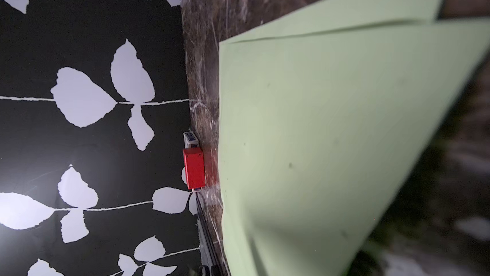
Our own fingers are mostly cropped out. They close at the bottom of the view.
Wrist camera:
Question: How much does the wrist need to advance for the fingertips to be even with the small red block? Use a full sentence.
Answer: Ignoring sideways offset, the small red block is ahead of the fingertips along the gripper's pointing direction by 21.0 centimetres.

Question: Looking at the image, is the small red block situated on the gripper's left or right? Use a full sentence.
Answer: The lateral correction needed for the small red block is to the left.

